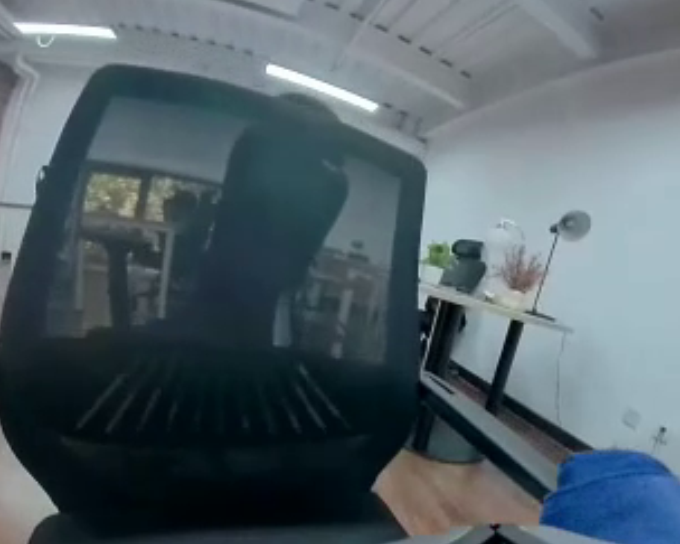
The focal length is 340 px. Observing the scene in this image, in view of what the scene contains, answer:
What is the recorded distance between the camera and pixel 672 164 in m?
1.298

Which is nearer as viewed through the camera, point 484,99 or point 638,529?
point 638,529

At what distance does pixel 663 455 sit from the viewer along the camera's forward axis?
3.117 ft

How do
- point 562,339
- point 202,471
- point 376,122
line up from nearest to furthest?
point 202,471 < point 562,339 < point 376,122

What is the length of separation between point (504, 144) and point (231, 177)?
120.27 inches

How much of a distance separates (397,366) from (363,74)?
439.7 centimetres

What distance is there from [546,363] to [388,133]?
3.717 meters

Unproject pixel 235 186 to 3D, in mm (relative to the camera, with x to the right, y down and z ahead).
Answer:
(-128, -104, 450)

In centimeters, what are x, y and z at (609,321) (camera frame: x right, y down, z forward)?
(147.0, 20.9, 147.7)

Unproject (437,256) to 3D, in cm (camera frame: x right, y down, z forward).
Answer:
(39.5, -7.5, 141.1)

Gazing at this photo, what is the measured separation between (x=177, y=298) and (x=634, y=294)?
1.969 m

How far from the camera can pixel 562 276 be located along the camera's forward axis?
6.223 feet

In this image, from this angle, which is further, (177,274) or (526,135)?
(526,135)

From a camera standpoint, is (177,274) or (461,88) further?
(461,88)

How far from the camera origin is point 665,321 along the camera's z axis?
45.40 inches

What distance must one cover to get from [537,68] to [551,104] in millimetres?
516

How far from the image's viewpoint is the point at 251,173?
0.459m

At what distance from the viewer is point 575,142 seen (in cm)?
204.4

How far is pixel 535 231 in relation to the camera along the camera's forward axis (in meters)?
2.239

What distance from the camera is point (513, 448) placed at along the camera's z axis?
0.272 m

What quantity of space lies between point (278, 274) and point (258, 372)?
11.8cm

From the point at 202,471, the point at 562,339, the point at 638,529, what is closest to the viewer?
the point at 638,529

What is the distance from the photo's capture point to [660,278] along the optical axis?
123.5 cm
